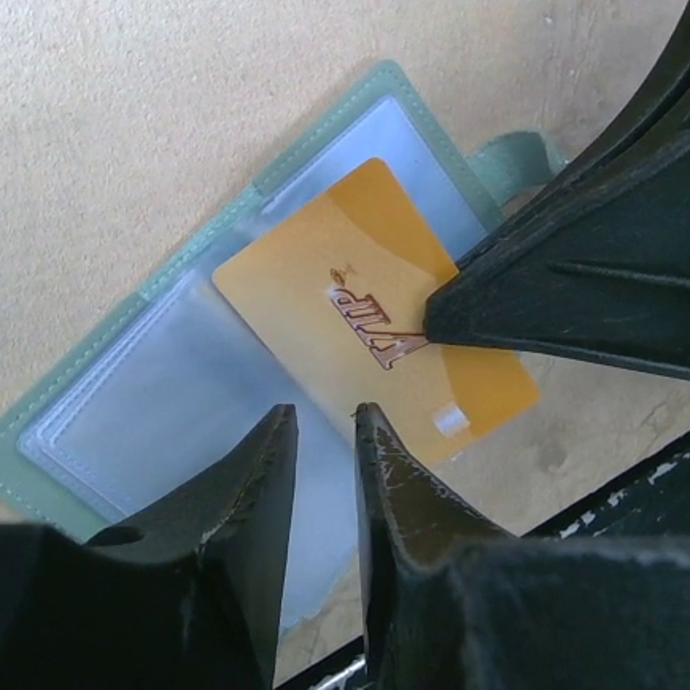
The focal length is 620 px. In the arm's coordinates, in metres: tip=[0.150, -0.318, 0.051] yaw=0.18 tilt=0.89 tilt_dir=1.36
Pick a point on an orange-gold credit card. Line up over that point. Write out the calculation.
Orange-gold credit card: at (352, 293)
Spot straight below the gripper: (277, 395)
Gap right in the picture ~ 0.016 m
Gap up in the picture ~ 0.031 m
Picture right, in the arm's axes = (cos(yaw), sin(yaw)) = (cos(0.18), sin(0.18)) = (0.984, 0.179)
Picture up, in the arm's axes = (-sin(yaw), cos(yaw)) = (-0.179, 0.984)
Move = gap right * picture right + gap up * picture up = 0.016 * (0.984, 0.179) + 0.031 * (-0.179, 0.984) = (0.010, 0.033) m
New position = tip + move = (0.150, -0.318) + (0.010, 0.033) = (0.160, -0.285) m
Length of the move = sqrt(0.010**2 + 0.033**2) = 0.034 m
Lined up to begin with (within 0.02 m)? 0.034 >= 0.02, so no
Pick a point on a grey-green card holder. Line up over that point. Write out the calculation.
Grey-green card holder: at (131, 347)
Spot straight below the gripper: (277, 395)
Gap right in the picture ~ -0.040 m
Gap up in the picture ~ 0.015 m
Picture right, in the arm's axes = (cos(yaw), sin(yaw)) = (cos(0.18), sin(0.18)) = (0.984, 0.179)
Picture up, in the arm's axes = (-sin(yaw), cos(yaw)) = (-0.179, 0.984)
Move = gap right * picture right + gap up * picture up = -0.040 * (0.984, 0.179) + 0.015 * (-0.179, 0.984) = (-0.042, 0.008) m
New position = tip + move = (0.150, -0.318) + (-0.042, 0.008) = (0.108, -0.310) m
Length of the move = sqrt((-0.042)**2 + 0.008**2) = 0.043 m
Lined up to begin with (within 0.02 m)? 0.043 >= 0.02, so no
